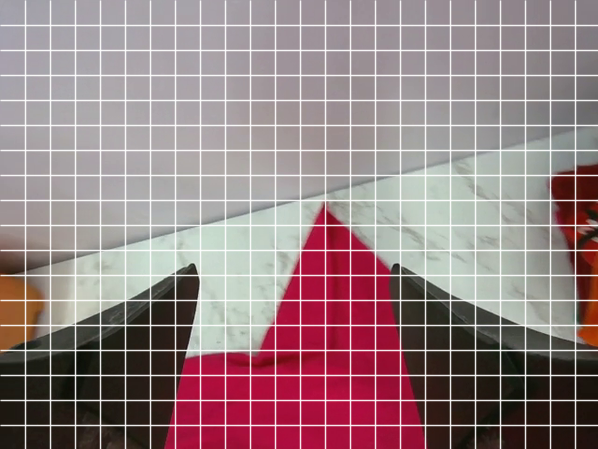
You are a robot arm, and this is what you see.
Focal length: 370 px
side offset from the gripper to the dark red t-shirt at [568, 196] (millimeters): right: 280
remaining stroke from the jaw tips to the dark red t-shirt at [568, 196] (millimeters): 178
